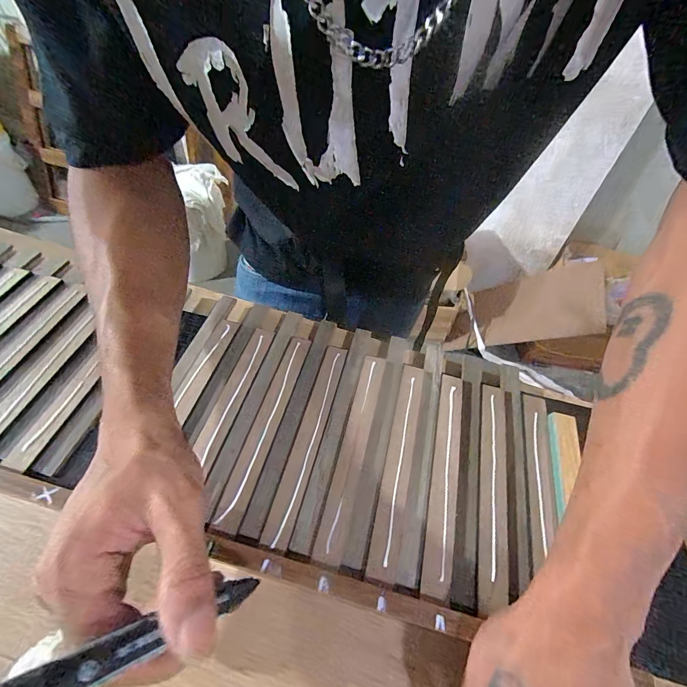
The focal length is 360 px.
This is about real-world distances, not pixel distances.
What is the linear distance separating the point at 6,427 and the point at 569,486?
43.4cm

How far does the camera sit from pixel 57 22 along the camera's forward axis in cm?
20.4

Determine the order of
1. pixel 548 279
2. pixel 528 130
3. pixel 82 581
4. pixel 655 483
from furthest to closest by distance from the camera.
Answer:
pixel 548 279, pixel 528 130, pixel 655 483, pixel 82 581

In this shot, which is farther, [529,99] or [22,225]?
[22,225]

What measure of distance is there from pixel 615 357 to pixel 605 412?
0.03m

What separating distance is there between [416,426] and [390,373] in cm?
5.6

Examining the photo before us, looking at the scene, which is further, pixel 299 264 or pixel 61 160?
pixel 61 160

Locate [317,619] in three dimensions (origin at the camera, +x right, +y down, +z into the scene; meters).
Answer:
(-0.017, 0.179, 0.231)

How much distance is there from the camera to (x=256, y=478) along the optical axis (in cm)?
26.4

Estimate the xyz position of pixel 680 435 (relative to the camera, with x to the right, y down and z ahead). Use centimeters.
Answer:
(16.8, 4.6, 17.7)

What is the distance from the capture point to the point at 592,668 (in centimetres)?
17.3

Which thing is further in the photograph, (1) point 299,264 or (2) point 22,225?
(2) point 22,225

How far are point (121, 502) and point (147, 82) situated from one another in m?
0.27

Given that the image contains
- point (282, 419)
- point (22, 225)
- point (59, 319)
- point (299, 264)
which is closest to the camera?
point (282, 419)

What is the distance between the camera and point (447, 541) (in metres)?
0.25

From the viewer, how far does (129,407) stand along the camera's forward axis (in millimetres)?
206

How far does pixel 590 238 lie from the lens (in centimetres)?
142.1

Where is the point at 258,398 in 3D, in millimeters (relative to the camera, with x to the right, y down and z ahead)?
(-73, 47, 304)

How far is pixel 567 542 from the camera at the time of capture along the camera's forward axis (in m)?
0.19

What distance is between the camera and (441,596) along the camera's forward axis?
0.23 meters

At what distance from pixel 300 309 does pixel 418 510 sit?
35.9cm

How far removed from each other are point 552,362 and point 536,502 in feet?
4.33

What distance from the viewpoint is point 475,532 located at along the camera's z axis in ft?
0.83
